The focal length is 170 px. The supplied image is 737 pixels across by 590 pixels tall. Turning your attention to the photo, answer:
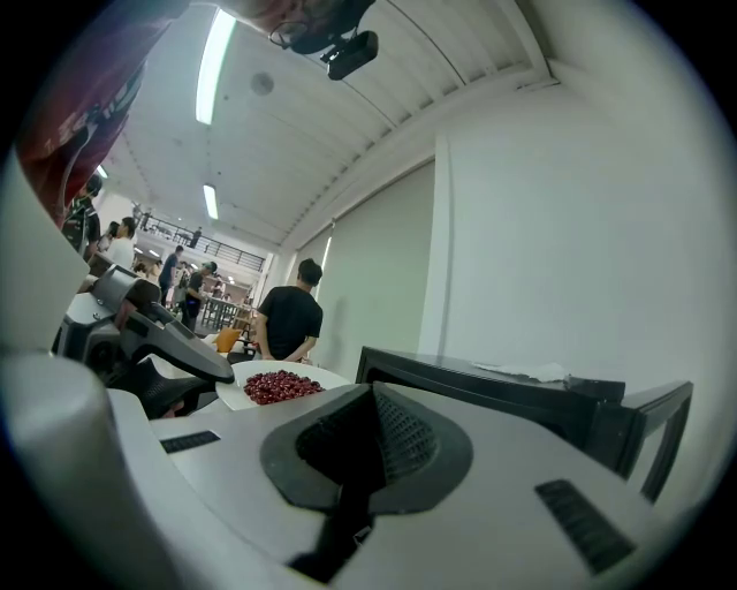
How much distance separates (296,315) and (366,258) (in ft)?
2.718

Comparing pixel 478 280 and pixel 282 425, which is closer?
pixel 282 425

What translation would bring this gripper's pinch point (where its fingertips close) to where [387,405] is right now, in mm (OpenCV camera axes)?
(16, 7, -21)

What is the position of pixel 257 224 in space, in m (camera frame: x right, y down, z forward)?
(-2.598, -1.641, 3.416)

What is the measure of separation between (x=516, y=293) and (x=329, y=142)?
2463mm

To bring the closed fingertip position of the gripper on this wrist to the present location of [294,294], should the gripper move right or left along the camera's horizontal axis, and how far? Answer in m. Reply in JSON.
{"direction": "left", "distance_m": 0.593}

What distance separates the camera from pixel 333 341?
164.4cm

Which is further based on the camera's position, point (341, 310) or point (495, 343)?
point (341, 310)

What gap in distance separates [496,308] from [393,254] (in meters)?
0.953

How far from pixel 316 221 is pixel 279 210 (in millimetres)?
921

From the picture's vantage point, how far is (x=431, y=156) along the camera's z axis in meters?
1.398

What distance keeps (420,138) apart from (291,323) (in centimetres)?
214.4

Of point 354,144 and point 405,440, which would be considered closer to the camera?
point 405,440

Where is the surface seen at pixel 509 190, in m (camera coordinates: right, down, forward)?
(0.686, -0.519, 0.645)

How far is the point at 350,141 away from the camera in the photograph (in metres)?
1.692

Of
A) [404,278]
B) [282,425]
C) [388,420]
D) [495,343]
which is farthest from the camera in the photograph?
[404,278]

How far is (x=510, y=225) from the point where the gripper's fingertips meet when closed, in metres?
0.879

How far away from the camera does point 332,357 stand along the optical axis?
158.4cm

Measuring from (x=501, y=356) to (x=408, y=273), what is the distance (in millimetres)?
822

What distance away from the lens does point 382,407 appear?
8.9cm

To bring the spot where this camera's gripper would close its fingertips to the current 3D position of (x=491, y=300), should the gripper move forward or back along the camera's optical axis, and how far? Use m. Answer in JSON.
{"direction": "forward", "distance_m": 0.492}

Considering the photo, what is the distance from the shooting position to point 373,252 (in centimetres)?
159.6

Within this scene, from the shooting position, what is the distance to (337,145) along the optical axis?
1757mm

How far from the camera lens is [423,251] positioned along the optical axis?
3.841 ft

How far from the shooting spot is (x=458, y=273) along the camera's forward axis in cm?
73.7

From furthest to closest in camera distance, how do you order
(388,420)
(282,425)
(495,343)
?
(495,343)
(388,420)
(282,425)

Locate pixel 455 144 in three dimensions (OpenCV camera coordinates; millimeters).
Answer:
(670, -1194, 1036)
